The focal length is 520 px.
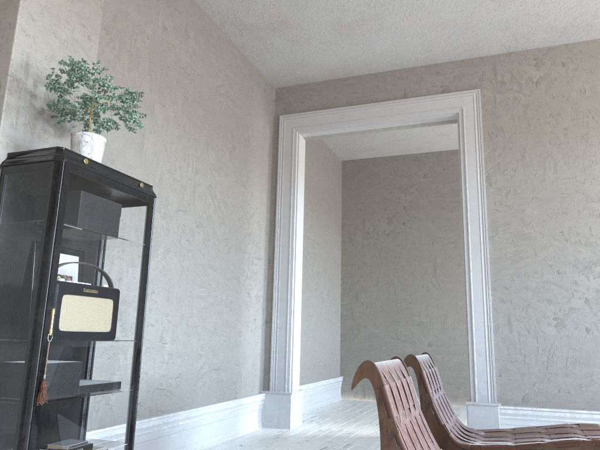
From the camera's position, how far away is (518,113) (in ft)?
14.7

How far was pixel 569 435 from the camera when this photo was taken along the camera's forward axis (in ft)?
8.10

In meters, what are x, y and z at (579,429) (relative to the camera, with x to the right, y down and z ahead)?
(1.28, 1.02, 2.58)

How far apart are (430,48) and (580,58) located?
125 cm

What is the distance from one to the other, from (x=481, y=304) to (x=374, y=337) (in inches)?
110

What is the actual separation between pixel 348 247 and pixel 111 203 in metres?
5.26

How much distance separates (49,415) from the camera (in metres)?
1.79

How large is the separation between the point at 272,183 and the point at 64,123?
279cm

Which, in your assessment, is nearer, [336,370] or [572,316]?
[572,316]

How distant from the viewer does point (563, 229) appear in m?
4.18

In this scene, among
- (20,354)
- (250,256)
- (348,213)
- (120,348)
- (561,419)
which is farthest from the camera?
(348,213)

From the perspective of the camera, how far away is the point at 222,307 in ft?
13.6

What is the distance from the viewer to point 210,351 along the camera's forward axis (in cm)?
393

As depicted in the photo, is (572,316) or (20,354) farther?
(572,316)

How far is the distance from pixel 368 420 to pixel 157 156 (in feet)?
10.7

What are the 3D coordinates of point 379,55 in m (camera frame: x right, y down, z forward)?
(0.52, -1.54, 4.71)

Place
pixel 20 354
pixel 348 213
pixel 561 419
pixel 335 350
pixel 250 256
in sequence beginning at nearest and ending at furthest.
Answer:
1. pixel 20 354
2. pixel 561 419
3. pixel 250 256
4. pixel 335 350
5. pixel 348 213

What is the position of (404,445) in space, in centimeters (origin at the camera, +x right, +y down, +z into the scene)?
(26, 70, 166)

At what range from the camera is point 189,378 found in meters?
3.65

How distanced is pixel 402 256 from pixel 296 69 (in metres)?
3.05

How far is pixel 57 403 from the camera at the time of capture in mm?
1822

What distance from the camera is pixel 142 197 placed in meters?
2.32

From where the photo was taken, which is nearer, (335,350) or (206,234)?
(206,234)
